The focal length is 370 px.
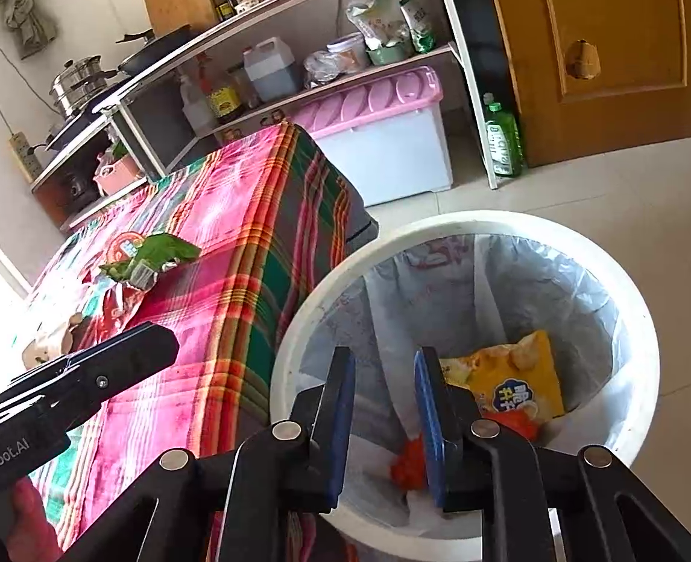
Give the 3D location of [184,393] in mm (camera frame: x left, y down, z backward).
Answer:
(100, 69, -206)

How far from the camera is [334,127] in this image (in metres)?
0.967

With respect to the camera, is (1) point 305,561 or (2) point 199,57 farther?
(2) point 199,57

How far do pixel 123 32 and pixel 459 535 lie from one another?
6.015ft

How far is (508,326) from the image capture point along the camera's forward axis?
1.055 ft

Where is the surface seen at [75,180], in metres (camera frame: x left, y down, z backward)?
(1.169, -0.407, -1.239)

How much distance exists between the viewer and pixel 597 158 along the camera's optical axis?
0.935 metres

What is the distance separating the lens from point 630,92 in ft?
2.517

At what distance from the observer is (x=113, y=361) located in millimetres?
124

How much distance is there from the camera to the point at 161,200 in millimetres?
492

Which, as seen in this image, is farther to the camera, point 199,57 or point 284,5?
point 199,57

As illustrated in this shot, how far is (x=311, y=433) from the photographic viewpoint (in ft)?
0.272

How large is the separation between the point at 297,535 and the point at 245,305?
15.5 centimetres

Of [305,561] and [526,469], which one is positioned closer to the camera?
[526,469]

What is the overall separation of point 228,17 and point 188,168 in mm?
918

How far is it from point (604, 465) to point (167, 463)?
0.095m

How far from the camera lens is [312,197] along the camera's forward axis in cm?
46.3
